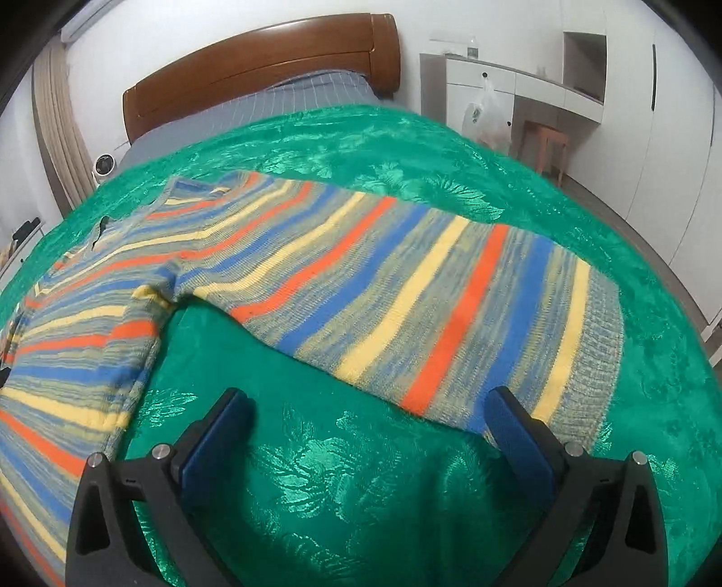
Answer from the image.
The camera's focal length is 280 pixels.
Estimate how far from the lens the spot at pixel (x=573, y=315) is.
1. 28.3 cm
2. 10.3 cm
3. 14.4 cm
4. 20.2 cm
2. 10.3 cm
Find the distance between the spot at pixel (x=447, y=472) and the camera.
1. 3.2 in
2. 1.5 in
1. 3.2 in
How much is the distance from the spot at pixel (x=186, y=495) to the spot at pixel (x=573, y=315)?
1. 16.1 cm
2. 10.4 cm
1. 16.1 cm
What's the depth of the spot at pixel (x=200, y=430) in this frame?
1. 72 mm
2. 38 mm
1. 72 mm
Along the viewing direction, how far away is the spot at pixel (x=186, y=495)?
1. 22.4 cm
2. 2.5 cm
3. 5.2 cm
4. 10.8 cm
3. 5.2 cm
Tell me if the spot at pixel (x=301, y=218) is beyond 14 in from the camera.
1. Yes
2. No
2. No
